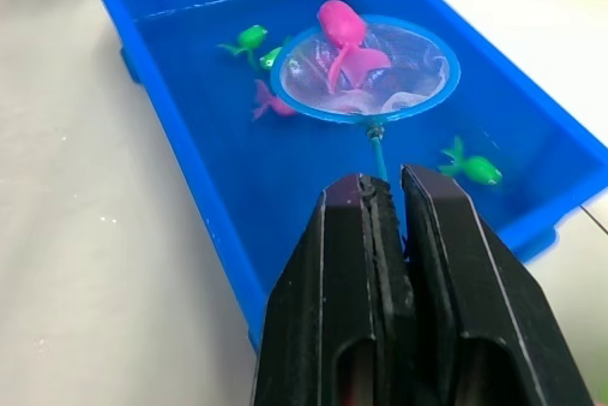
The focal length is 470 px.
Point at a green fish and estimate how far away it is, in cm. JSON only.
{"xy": [476, 167], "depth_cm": 27.8}
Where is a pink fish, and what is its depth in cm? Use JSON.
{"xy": [343, 27], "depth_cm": 21.7}
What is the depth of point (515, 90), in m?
0.263
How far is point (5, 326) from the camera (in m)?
0.248
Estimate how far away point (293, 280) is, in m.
0.064
